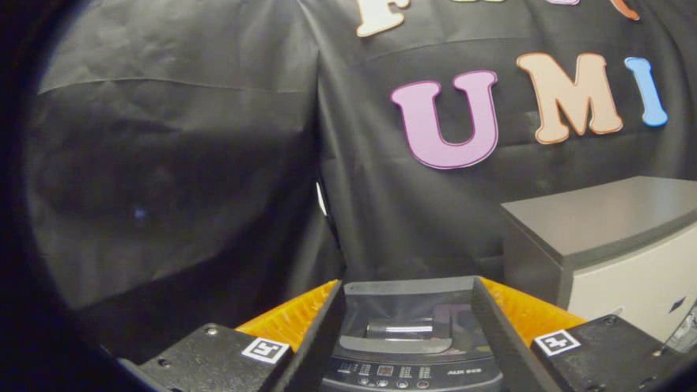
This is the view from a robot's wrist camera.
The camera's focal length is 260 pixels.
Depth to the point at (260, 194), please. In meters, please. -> Somewhere near 0.52 m.
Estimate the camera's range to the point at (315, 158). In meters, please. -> The depth is 0.66 m.
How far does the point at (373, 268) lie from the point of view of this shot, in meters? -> 0.66 m, roughly.
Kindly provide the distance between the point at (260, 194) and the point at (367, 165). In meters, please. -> They're about 0.26 m apart.
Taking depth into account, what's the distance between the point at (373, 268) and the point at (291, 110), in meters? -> Approximately 0.50 m.
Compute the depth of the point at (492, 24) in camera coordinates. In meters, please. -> Roughly 0.44 m.
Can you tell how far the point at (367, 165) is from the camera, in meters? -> The camera is 0.62 m from the point at (367, 165).
